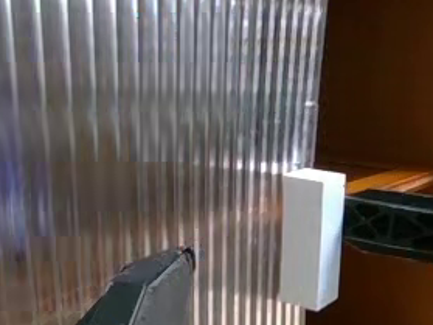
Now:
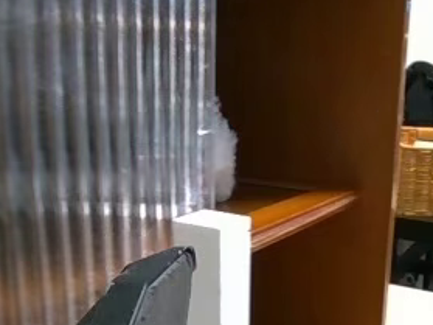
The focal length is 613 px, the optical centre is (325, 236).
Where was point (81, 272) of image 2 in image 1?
[200, 218]
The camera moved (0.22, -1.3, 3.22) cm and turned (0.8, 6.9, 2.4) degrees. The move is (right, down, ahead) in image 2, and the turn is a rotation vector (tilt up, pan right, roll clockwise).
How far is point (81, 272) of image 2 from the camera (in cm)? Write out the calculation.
In image 1: (200, 218)
Lens distortion: small
With the camera's turn undone = (200, 218) rotated by (-0.8, -6.9, -2.4) degrees = (120, 233)
Disparity in x = 120 - 81 = 39 px
Pixels from centre = 120 - 325 = -205 px
Depth = (focal length * move right - pixels from centre * move ahead) / disparity = (613 * 0.22 - (-205) * 3.22) / 39 = (134.86 - (-660.1)) / 39 = 794.96 / 39 = 20.4 cm
